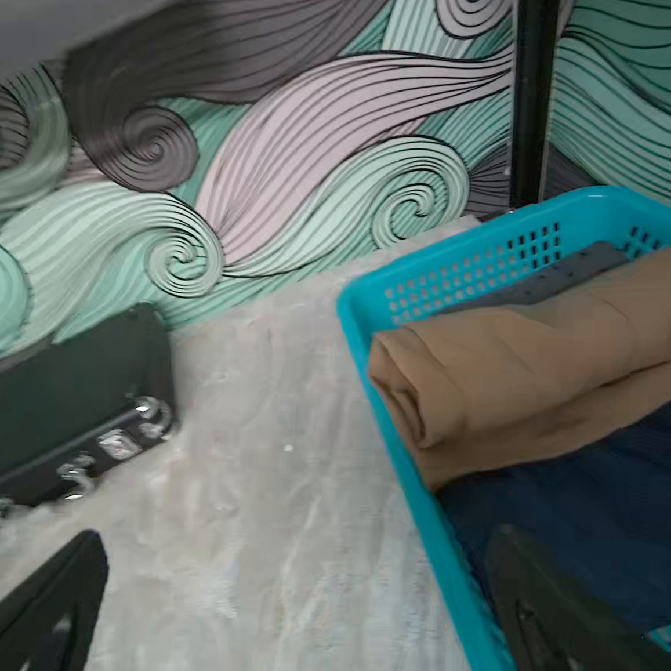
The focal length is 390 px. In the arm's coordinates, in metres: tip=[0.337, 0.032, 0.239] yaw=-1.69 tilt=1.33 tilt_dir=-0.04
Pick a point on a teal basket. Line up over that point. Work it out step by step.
Teal basket: at (475, 239)
Spot straight below the gripper: below the image
Gap right in the image ≈ 0.147 m
Gap up in the image ≈ 0.294 m
Image right, in the arm's axes = (cos(yaw), sin(yaw)) = (cos(-1.69), sin(-1.69)) = (-0.119, -0.993)
Image up, in the arm's axes = (-sin(yaw), cos(yaw)) = (0.993, -0.119)
Move = gap right * image right + gap up * image up = 0.147 * (-0.119, -0.993) + 0.294 * (0.993, -0.119) = (0.274, -0.181) m
Goal = tip + move = (0.337, 0.032) + (0.274, -0.181) = (0.611, -0.149) m
Distance to move = sqrt(0.274^2 + (-0.181)^2) = 0.328 m
Lined up before moving (within 0.02 m)? 0.328 >= 0.02, so no
